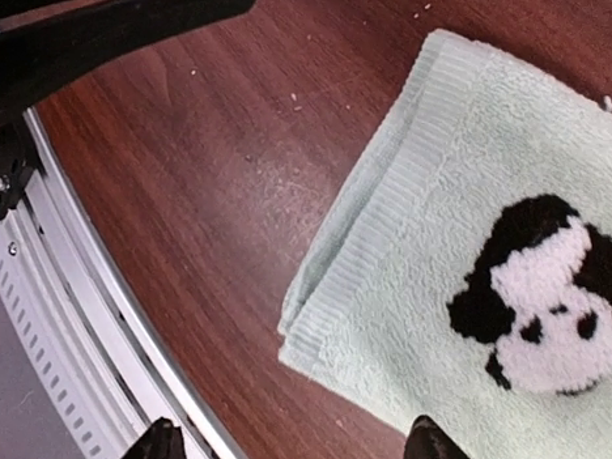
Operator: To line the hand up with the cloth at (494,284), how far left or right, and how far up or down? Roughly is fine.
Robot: Right: 7 centimeters, up: 1 centimeter.
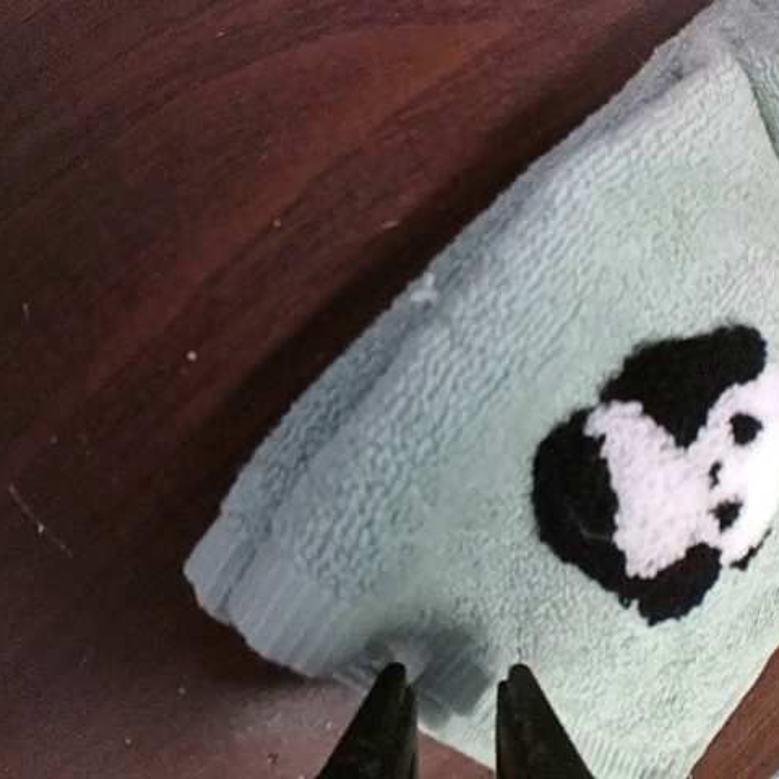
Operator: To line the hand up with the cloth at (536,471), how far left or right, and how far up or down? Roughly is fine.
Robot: Right: 1 centimeter, up: 4 centimeters.
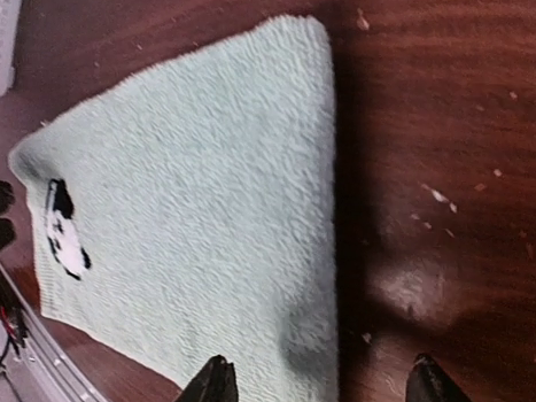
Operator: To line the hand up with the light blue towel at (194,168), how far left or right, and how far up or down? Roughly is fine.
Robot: Left: 4 centimeters, up: 4 centimeters.
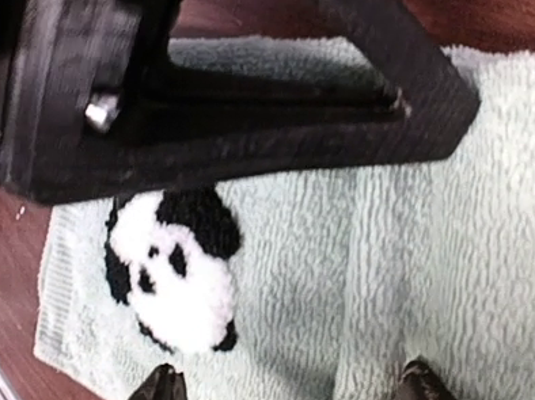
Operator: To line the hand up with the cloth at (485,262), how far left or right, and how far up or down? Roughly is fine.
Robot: Right: 4 centimeters, up: 3 centimeters.
